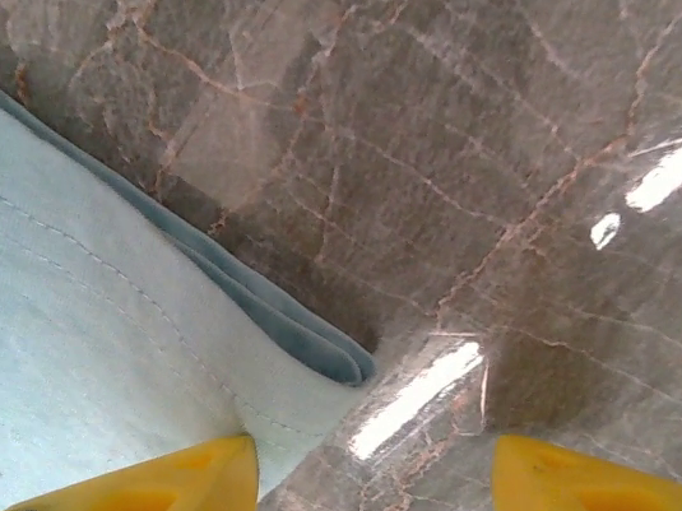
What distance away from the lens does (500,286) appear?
0.275 ft

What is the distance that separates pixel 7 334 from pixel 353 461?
0.07 meters

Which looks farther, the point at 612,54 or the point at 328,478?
the point at 328,478

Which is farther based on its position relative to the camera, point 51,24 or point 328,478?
point 328,478

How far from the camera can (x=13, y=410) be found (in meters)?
0.11

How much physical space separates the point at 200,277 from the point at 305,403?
0.03 meters

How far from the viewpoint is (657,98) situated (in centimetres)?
6.9

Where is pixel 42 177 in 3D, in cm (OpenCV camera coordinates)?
(-4.8, -1.2, 8.3)

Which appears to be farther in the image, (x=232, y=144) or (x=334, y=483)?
(x=334, y=483)

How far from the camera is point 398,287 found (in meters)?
0.09

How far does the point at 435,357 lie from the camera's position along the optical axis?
0.300ft

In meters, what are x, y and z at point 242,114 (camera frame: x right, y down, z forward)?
(-0.015, -0.022, 0.079)

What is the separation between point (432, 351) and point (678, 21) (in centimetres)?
6.3

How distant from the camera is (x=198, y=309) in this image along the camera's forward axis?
3.40 inches

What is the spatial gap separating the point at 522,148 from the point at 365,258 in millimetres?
31

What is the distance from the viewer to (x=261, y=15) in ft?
0.24

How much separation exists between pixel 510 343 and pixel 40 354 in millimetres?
89

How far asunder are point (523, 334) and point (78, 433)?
0.09 m

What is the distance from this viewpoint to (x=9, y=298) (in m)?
0.09

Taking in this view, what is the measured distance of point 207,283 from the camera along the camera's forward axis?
8.5 centimetres

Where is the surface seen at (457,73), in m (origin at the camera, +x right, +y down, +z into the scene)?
(0.017, -0.026, 0.072)
